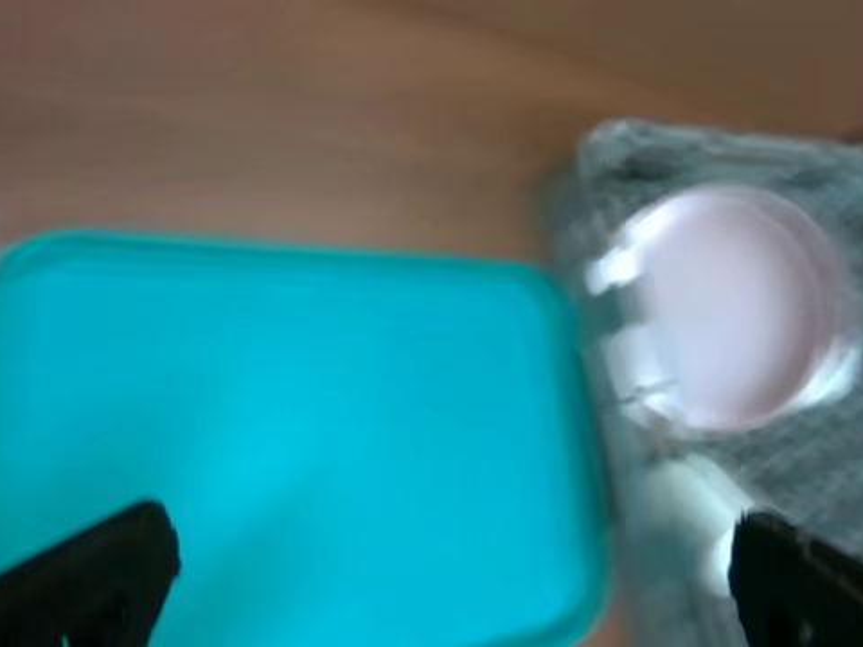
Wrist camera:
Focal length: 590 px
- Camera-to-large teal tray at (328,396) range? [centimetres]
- 41.6 centimetres
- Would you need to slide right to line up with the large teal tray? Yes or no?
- no
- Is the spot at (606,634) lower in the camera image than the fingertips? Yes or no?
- yes
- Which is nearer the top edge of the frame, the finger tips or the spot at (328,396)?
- the spot at (328,396)
